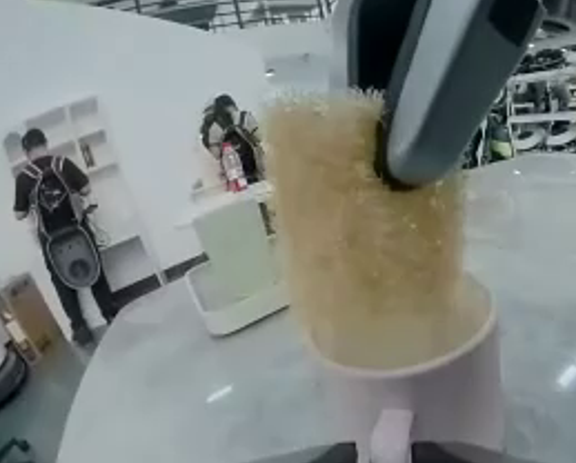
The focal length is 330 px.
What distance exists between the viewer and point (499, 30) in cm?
8.0

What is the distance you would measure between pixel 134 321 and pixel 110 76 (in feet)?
10.39

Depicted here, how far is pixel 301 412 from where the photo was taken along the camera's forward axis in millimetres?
214

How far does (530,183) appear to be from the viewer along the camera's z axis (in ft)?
1.83

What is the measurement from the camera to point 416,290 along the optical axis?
4.47 inches

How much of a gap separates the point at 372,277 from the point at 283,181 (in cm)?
4.5

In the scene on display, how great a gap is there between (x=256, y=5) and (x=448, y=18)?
5.41m

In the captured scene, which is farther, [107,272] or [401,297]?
[107,272]

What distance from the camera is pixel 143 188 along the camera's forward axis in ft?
10.22

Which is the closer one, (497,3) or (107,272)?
(497,3)

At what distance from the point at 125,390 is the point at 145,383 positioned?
0.081 ft

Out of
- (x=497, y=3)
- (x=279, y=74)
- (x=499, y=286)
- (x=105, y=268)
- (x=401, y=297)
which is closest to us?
(x=497, y=3)

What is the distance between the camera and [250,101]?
3.52 metres

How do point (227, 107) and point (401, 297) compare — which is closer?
point (401, 297)

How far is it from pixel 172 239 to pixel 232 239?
301.1 centimetres

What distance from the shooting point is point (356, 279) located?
0.382 feet

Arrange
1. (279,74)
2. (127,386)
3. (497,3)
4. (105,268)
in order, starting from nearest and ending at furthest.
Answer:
(497,3)
(127,386)
(105,268)
(279,74)

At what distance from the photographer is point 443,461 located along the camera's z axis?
7.9 cm

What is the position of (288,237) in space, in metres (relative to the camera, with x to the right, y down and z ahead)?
(0.000, 0.002, 0.119)

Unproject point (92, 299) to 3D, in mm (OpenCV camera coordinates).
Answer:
(-1617, 502, 2691)

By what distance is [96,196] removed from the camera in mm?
2957

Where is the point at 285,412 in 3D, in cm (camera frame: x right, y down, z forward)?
(-0.7, 12.7, 22.0)

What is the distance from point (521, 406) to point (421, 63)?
0.19m
